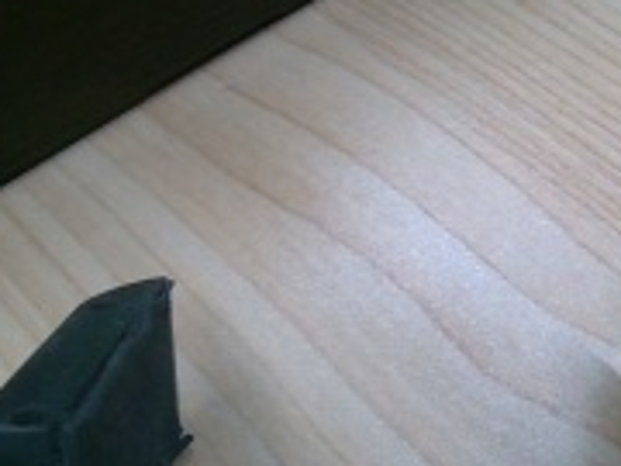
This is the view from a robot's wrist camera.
Query: Using depth, how far is the spot at pixel (112, 177) from the spot at pixel (450, 229)?
Result: roughly 0.057 metres
Query: Distance of the spot at pixel (588, 298) from the lens?
Result: roughly 0.112 metres
Query: Tell me the distance from the viewpoint to the spot at pixel (350, 371).
Result: roughly 0.108 metres
Query: Give the depth of the spot at pixel (112, 177) relative to the camera.
Result: roughly 0.129 metres
Query: Give me the depth of the spot at pixel (564, 319).
Result: roughly 0.111 metres
Query: How far away from the viewer does the spot at pixel (119, 112) sit?
Result: roughly 0.135 metres
Query: In this picture, how far from the camera is the spot at pixel (174, 1)?
Result: roughly 0.127 metres
